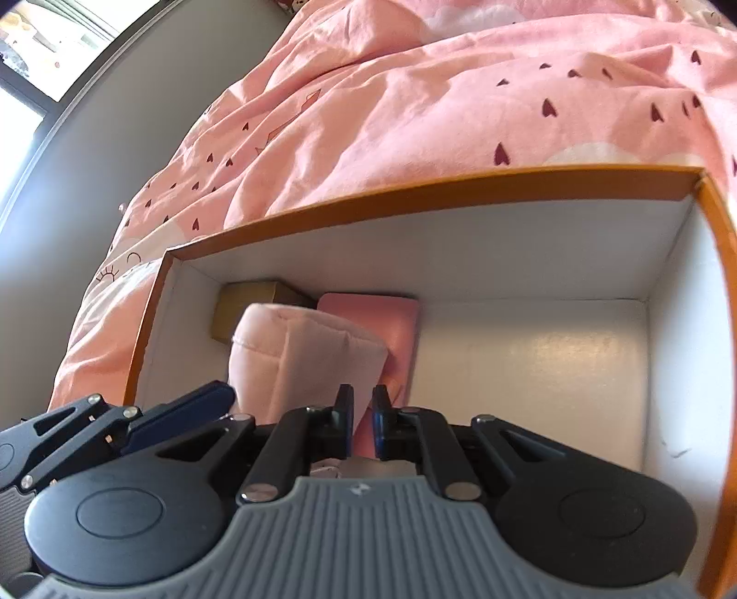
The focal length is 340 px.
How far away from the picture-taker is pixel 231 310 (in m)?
0.238

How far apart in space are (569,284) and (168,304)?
0.251 metres

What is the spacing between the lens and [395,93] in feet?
0.919

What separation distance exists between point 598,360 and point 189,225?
0.434 meters

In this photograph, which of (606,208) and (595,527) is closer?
(595,527)

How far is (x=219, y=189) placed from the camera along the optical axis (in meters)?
0.383

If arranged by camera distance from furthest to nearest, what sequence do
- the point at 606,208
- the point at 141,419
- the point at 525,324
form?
the point at 525,324
the point at 141,419
the point at 606,208

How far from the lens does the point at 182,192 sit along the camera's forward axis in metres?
0.414

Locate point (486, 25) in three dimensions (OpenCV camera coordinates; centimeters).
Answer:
(14.4, -33.1, 28.0)

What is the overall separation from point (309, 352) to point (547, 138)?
7.06 inches

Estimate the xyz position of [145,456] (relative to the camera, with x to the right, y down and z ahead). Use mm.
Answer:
(-48, 32, 60)

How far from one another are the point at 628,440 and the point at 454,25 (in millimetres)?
448

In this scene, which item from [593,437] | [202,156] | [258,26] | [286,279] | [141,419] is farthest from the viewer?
[258,26]

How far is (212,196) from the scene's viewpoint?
0.377 meters

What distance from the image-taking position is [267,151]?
0.316 meters

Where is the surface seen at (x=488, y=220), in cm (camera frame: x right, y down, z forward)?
(4.9, -3.5, 12.6)

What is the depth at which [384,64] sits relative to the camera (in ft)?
1.071

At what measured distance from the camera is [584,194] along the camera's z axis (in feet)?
0.315

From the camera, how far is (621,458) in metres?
0.135

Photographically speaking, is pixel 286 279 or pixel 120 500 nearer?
pixel 120 500

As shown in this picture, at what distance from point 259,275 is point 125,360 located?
0.609 feet

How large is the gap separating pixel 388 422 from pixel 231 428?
0.147ft

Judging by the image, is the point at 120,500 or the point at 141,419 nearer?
the point at 120,500
